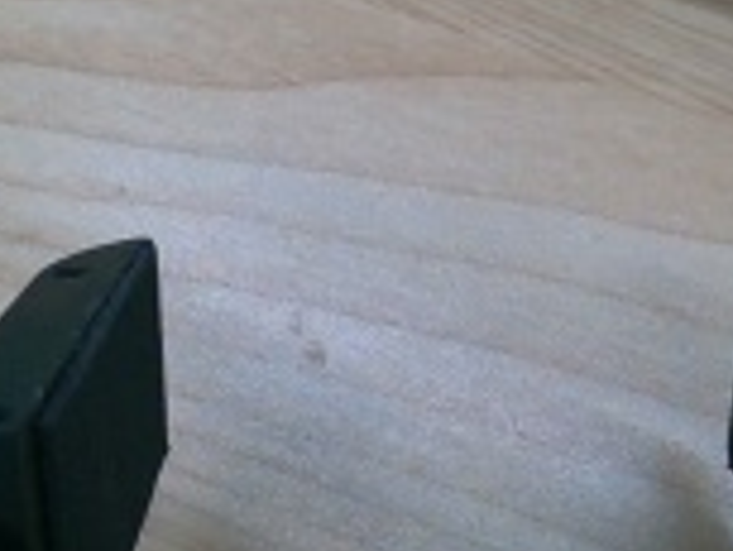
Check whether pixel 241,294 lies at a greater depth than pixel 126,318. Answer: yep
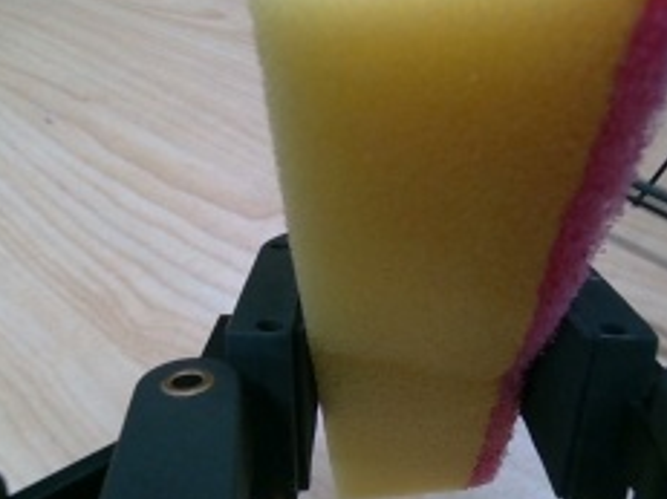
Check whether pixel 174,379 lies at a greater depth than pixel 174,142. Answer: nope
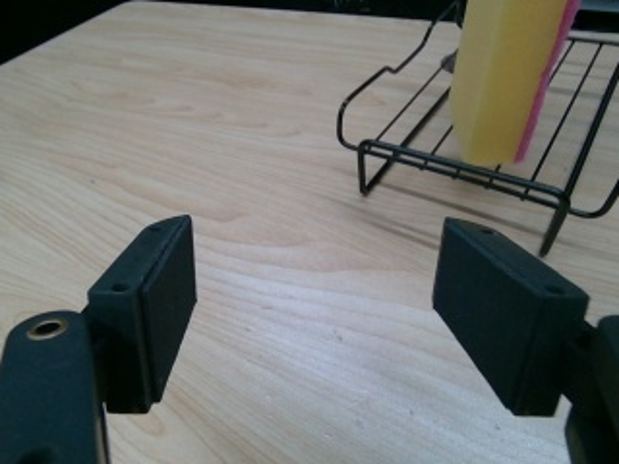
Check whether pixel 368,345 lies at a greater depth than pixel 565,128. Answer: nope
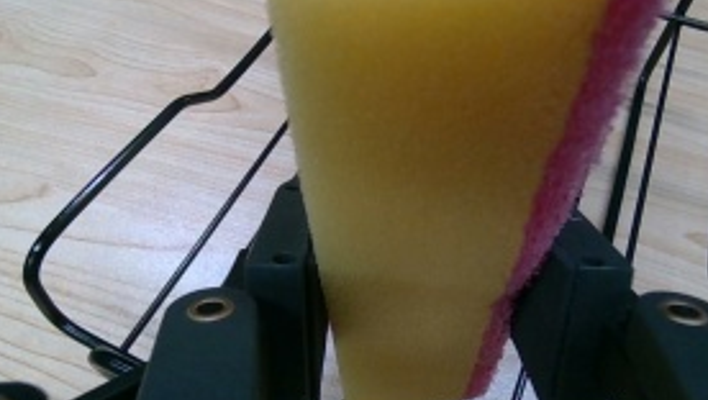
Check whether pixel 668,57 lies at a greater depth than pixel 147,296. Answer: yep
